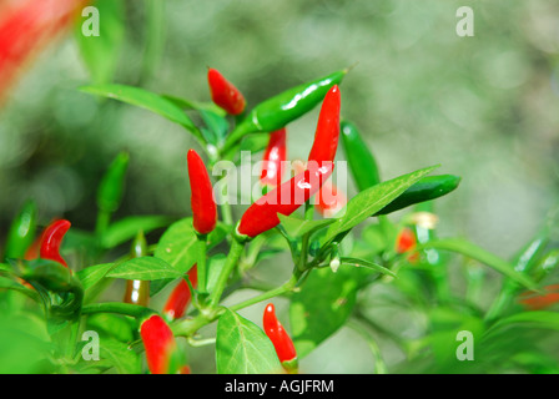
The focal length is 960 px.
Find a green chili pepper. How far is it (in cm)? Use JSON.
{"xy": [285, 107], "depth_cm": 30.8}
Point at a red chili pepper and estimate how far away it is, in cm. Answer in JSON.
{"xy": [282, 200], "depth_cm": 27.0}
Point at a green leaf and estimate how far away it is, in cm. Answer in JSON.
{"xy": [145, 102], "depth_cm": 30.3}
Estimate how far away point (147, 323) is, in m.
0.255
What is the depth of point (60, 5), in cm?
28.4
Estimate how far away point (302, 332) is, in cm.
32.6
